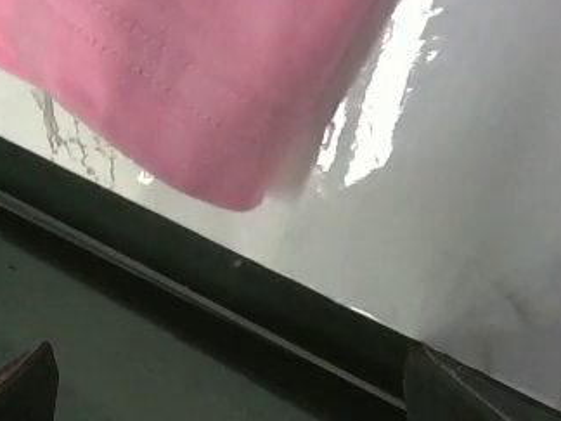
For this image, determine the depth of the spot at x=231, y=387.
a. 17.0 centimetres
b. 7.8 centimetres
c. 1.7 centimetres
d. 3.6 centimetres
a
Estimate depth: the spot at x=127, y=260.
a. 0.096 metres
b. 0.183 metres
b
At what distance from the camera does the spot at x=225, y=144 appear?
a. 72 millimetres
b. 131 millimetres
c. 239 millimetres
b
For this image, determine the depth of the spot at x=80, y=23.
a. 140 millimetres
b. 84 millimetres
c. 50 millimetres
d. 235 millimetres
a
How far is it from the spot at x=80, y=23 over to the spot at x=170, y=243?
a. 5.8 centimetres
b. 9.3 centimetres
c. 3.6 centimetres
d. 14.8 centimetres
a
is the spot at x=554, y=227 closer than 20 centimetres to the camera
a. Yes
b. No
a
